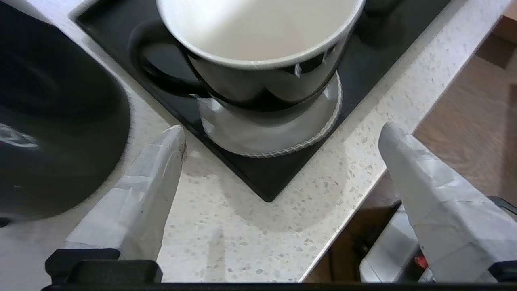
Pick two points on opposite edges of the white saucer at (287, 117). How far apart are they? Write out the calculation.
True span ≈ 9.9 cm
Opposite edges: (206, 133), (341, 107)
Span in pixels = √((341 - 206)² + (133 - 107)²) = 137 px
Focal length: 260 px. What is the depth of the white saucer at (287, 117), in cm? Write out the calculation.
Distance from the camera = focal length · true span / span in pixels = 260 · 9.9 / 137 = 18.8 cm
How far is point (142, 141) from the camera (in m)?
0.22
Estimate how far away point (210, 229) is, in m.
0.19
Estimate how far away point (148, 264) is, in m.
0.07
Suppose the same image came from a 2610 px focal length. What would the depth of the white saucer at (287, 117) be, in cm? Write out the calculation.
Distance from the camera = focal length · true span / span in pixels = 2610 · 9.9 / 137 = 188.6 cm
